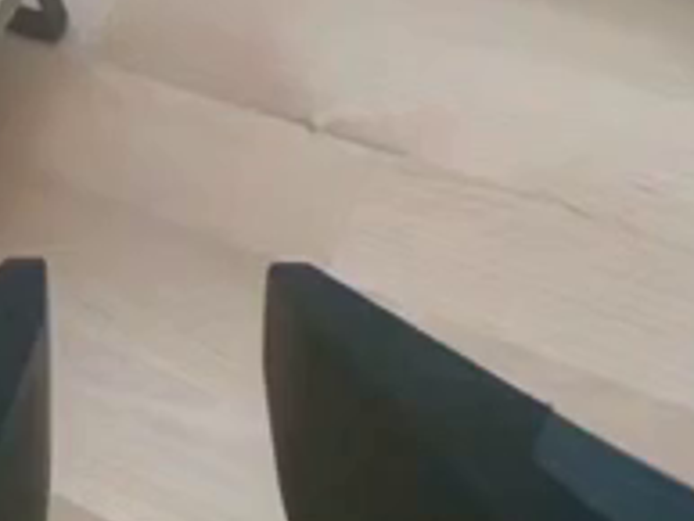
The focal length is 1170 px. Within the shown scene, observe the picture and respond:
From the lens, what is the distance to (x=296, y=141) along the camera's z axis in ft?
1.319

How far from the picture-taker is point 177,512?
1.152 ft

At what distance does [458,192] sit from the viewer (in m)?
0.391

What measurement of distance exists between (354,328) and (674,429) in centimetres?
28.1

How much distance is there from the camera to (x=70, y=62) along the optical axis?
16.51 inches

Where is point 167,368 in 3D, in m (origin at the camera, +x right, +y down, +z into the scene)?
(-0.057, 0.034, 0.370)

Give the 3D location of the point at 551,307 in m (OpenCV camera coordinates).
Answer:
(0.058, 0.013, 0.374)

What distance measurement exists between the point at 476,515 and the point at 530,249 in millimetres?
316

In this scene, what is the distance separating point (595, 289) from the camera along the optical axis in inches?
14.79

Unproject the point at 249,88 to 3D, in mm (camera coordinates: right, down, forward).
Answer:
(-34, -61, 412)

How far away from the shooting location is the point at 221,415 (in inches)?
14.30

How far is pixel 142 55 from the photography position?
0.419m

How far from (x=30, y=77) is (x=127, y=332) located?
0.110 meters

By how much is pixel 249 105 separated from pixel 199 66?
0.084 feet

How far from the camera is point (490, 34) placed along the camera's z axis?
41.6cm

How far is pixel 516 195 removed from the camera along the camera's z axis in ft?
1.280

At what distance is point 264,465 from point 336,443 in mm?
271
